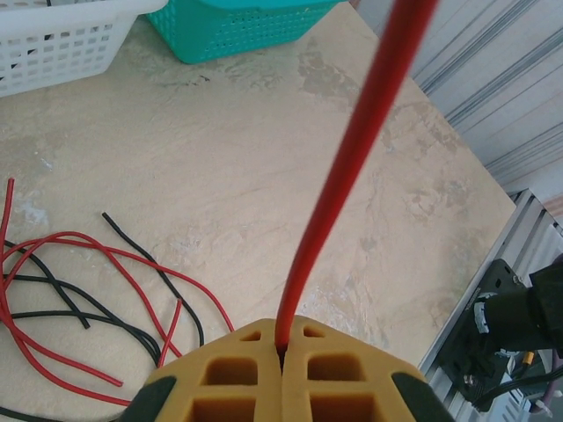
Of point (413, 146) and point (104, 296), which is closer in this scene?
point (104, 296)

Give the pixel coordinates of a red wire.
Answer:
(352, 176)

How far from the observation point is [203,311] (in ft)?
0.89

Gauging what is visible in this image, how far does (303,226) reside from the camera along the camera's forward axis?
349 mm

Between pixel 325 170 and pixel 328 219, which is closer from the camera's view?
pixel 328 219

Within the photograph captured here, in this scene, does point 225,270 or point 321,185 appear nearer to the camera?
point 225,270

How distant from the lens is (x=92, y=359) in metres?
0.23

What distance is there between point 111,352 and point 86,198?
0.387ft

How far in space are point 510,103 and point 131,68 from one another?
0.57 metres

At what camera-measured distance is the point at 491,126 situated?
0.59 m

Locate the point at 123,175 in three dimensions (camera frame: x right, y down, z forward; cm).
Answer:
(-13.1, -2.8, 28.9)

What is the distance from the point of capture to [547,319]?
1.027ft

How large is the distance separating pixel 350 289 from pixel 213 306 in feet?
0.46

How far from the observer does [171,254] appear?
0.28 metres

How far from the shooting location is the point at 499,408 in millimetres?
360

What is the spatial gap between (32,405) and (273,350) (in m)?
0.22

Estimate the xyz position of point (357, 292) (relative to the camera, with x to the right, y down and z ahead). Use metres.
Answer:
(0.080, 0.084, 0.344)

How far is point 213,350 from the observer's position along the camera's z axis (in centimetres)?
7.3
